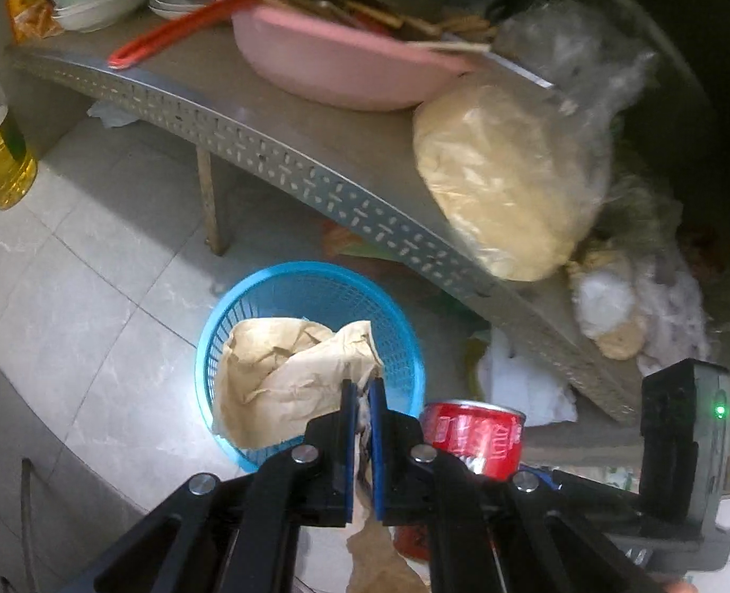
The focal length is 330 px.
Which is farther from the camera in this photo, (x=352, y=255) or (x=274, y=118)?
(x=352, y=255)

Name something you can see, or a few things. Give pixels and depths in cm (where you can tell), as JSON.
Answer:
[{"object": "round blue plastic mesh basket", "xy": [229, 317]}, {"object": "pink plastic basin", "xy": [341, 68], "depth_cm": 19.8}]

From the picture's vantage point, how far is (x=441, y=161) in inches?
9.65

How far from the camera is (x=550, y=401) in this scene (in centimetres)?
41.0

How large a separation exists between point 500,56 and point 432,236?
6.11 inches

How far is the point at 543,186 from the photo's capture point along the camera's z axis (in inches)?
8.54

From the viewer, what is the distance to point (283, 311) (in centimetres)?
43.0

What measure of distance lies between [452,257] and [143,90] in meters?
0.34

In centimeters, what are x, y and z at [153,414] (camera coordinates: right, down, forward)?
(-34.6, 19.0, 42.5)

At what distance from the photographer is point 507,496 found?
60 mm

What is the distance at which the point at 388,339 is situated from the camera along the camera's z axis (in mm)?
405

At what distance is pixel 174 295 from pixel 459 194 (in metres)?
0.49

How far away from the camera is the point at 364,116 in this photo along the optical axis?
0.27 m

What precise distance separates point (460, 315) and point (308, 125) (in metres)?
0.52

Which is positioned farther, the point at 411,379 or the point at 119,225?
the point at 119,225

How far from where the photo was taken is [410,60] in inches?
7.21

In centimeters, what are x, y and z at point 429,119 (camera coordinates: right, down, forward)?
(5.6, -15.3, 24.7)

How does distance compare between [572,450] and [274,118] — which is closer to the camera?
[274,118]
